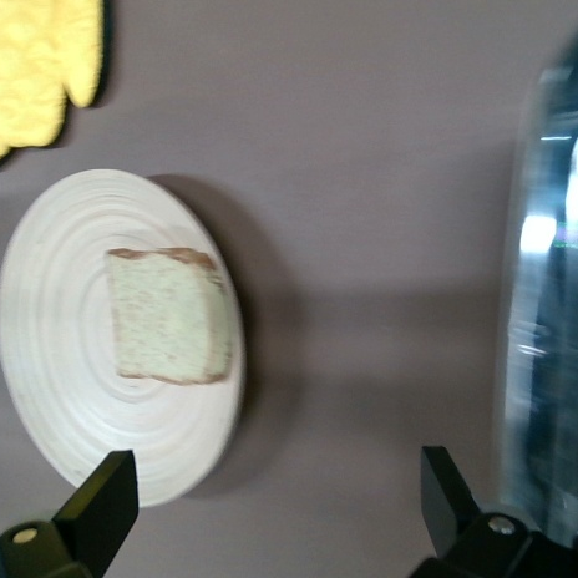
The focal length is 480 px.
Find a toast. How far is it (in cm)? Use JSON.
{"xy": [167, 318], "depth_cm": 38.6}
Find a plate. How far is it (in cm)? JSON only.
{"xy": [52, 355], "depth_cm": 48.7}
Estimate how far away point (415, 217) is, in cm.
33.9
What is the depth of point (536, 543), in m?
0.101
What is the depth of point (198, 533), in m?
0.454
